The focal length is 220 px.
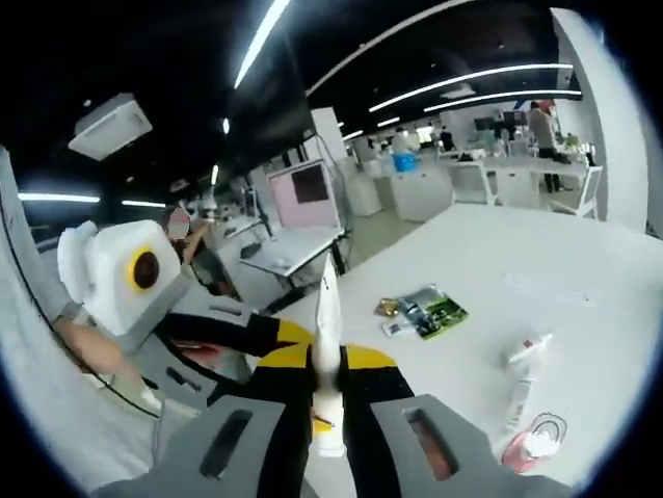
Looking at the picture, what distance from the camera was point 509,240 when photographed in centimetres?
56.6

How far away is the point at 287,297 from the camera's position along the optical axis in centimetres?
211.0

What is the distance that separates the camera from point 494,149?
385.8 centimetres

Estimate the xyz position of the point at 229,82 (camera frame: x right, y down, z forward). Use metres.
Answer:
(-1.333, -2.192, 2.049)

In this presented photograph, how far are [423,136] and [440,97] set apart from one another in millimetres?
1329

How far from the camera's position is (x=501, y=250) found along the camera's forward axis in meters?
0.544

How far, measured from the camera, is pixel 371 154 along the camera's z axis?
18.004ft

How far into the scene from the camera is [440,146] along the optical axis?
495.1cm

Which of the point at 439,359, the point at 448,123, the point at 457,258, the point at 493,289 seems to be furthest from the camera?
the point at 448,123

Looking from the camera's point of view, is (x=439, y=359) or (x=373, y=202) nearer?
(x=439, y=359)

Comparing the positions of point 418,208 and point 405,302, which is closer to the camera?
point 405,302

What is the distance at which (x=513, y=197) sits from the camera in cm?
162.7

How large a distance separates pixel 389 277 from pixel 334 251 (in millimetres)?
329

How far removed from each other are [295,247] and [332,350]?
61.5 cm

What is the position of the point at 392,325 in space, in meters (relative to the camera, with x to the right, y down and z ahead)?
(0.133, 0.168, 0.449)

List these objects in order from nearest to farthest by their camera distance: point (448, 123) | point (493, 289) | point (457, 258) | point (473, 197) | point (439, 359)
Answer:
point (439, 359), point (493, 289), point (457, 258), point (473, 197), point (448, 123)

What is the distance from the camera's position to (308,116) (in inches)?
17.69

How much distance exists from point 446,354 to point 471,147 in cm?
607.4

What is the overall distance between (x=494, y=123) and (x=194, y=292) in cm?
608.5

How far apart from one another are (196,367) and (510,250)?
2.532 ft

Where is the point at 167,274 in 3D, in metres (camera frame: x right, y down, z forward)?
(-0.106, 0.017, 0.114)

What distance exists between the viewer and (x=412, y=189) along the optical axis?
2.798m

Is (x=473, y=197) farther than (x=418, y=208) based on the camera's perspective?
No
